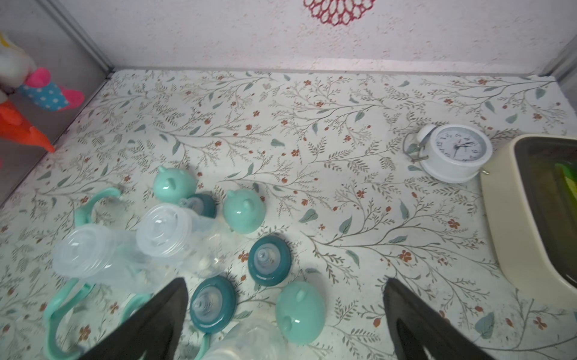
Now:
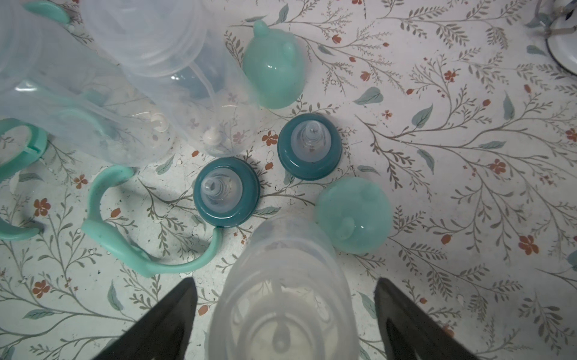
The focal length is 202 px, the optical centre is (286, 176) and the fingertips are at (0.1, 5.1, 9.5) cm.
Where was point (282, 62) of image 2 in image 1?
[244, 210]
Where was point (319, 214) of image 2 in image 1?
[277, 315]
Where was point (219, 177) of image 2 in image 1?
[205, 295]
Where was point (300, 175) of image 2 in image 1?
[263, 283]
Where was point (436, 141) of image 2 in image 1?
[358, 242]
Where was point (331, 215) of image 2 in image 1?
[281, 316]
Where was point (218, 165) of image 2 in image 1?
[206, 284]
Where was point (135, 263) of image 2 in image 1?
out of view
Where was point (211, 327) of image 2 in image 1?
out of view
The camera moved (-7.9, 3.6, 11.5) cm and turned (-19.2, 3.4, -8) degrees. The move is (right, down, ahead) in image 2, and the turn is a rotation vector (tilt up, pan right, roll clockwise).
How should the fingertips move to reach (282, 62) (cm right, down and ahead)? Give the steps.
Match in image 1: (244, 210)
Lens distortion: small, but non-square pixels can throw off triangulation
Depth by eye ~ 19.1 cm
Right of the camera ~ -0.4 cm
Down from the camera ~ -10.1 cm
From the fingertips = (right, down, depth) - fingertips = (-0.4, -10.1, 19.1) - (0.1, 5.1, 9.5) = (-0.5, -15.2, 9.6) cm
Between the fingers? no
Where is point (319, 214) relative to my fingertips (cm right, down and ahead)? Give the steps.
Match in image 1: (277, 315)
Lens distortion: small
Without the rotation = (277, 315) rotated by (19.2, -3.4, 8) degrees = (255, 229)
Shift in x = 255 - 319 = -64 px
Pixels from centre = 255 - 286 = -31 px
Depth = (focal length * move right - pixels from centre * move ahead) / shift = (202 * (-7.9) - (-31) * 11.5) / (-64) = (-1595.8 - (-356.5)) / (-64) = -1239.3 / (-64) = 19.4 cm
Right of the camera ~ 3.3 cm
Down from the camera ~ 3.4 cm
From the fingertips = (right, down, depth) - fingertips = (3.3, 3.4, 19.4) - (0.1, 5.1, 9.5) = (3.2, -1.7, 9.9) cm
Between the fingers? no
